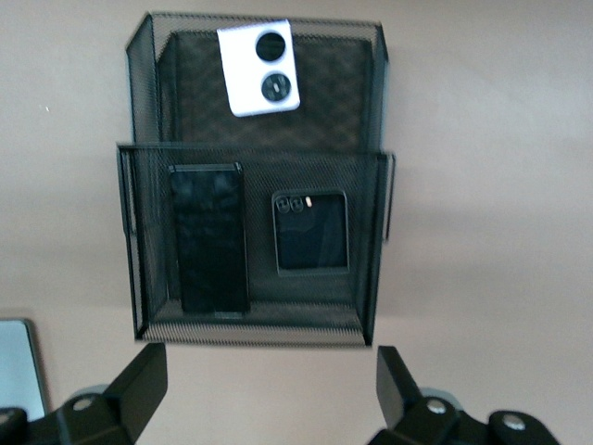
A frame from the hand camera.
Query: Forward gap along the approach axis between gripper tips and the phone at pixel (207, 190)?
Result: The phone at pixel (207, 190) is 19.1 cm ahead.
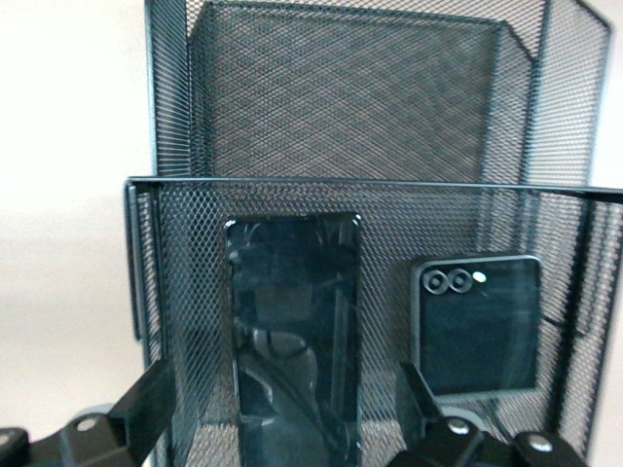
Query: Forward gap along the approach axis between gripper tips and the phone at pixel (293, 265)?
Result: The phone at pixel (293, 265) is 3.8 cm ahead.
